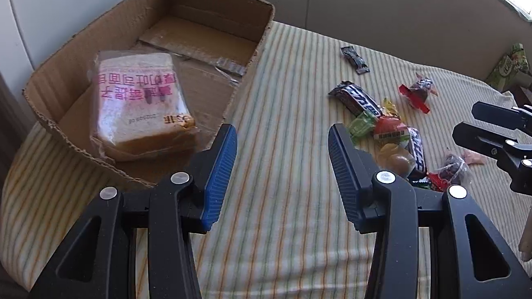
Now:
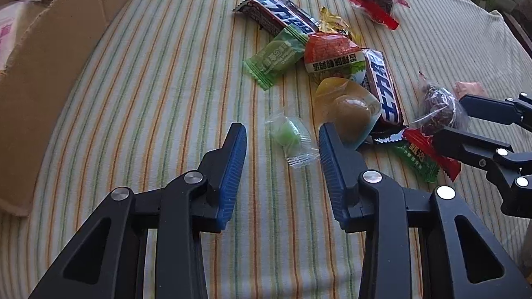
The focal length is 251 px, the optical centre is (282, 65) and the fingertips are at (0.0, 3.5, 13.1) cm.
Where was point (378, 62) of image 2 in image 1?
[415, 135]
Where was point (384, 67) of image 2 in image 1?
[418, 138]
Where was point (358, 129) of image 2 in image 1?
[403, 173]
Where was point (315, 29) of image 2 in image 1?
[380, 113]
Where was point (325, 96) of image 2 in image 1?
[385, 154]
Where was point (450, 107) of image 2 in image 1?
[458, 165]
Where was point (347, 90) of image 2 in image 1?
[397, 151]
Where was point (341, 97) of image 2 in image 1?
[394, 154]
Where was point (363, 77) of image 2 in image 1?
[407, 144]
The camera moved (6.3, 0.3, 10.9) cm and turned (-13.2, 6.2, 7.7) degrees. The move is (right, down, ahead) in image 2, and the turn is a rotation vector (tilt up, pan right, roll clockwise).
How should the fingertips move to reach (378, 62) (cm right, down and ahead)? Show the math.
Match in image 1: (415, 135)
Lens distortion: too large to triangulate
Estimated depth ≈ 17.3 cm
Right of the camera ≈ 6.9 cm
Down from the camera ≈ -0.2 cm
From the fingertips = (right, down, depth) − fingertips = (6.9, -0.2, 17.3) − (0.0, 3.5, 13.1) = (6.9, -3.7, 4.2) cm
Between the fingers? no
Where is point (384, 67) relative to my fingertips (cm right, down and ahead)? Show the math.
Match in image 1: (418, 138)
Lens distortion: too large to triangulate
Estimated depth ≈ 17.2 cm
Right of the camera ≈ 7.4 cm
Down from the camera ≈ 0.1 cm
From the fingertips = (right, down, depth) − fingertips = (7.4, 0.1, 17.2) − (0.0, 3.5, 13.1) = (7.4, -3.4, 4.1) cm
Between the fingers? no
